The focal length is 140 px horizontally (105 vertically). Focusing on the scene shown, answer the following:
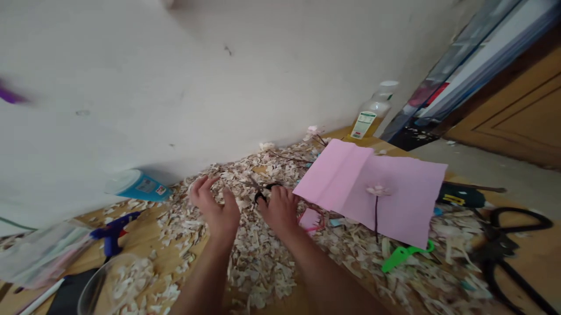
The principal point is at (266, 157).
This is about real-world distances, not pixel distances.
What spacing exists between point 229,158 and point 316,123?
1.205 ft

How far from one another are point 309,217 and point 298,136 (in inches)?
14.47

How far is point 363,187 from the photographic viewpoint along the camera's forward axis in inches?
13.31

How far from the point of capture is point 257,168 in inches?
19.71

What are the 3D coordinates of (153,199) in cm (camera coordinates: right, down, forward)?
(-35.4, 17.7, 43.7)

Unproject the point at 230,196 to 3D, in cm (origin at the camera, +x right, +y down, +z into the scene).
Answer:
(-6.9, 10.2, 27.2)

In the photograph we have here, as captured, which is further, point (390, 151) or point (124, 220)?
point (390, 151)

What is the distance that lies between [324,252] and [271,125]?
471 mm

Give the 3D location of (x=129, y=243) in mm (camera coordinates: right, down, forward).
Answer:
(-380, 317, 386)

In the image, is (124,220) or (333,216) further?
(124,220)

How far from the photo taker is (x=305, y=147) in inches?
21.12

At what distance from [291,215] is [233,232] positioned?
0.477 feet

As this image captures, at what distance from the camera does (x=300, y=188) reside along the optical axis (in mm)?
341

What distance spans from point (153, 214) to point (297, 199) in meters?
0.456

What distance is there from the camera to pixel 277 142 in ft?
1.770

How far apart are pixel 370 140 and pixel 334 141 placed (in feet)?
0.649

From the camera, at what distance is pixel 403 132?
141.1 centimetres

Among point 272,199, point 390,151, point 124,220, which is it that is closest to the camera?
point 272,199

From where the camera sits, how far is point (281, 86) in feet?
1.459

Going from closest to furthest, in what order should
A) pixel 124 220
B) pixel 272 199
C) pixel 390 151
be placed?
pixel 272 199 → pixel 124 220 → pixel 390 151

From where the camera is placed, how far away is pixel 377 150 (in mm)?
472

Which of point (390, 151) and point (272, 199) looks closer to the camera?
point (272, 199)

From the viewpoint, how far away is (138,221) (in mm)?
430
